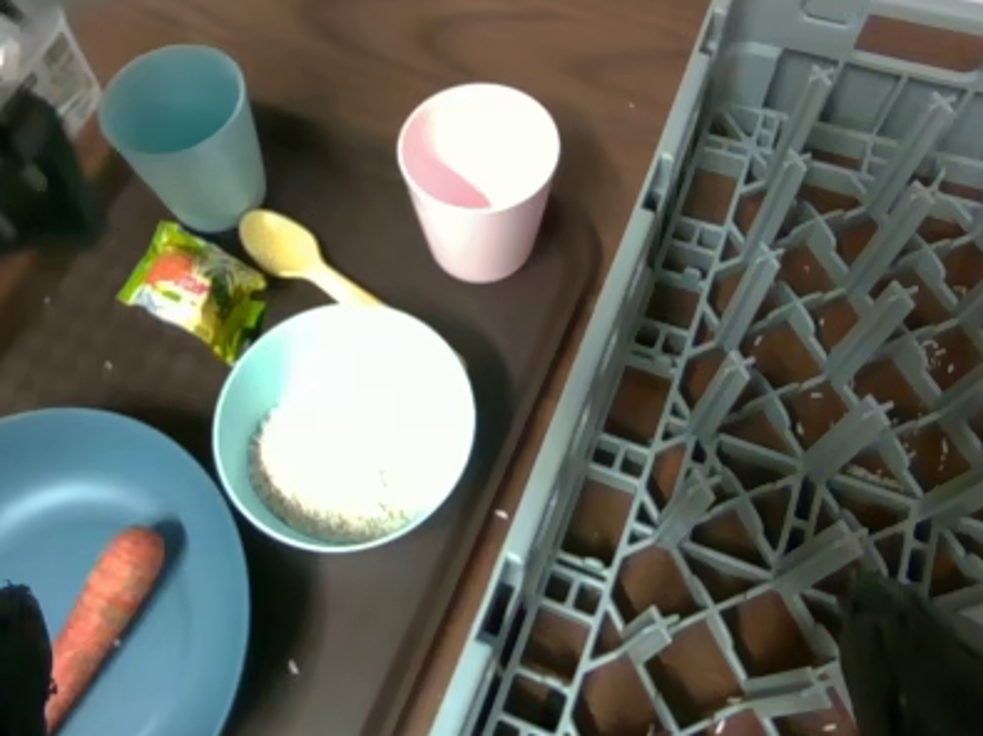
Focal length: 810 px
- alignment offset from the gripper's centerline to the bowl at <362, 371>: left 35 millimeters; down 106 millimeters
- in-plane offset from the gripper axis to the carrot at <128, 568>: left 138 millimeters; down 169 millimeters
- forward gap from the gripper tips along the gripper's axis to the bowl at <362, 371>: 297 millimeters
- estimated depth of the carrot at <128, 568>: 367 millimeters
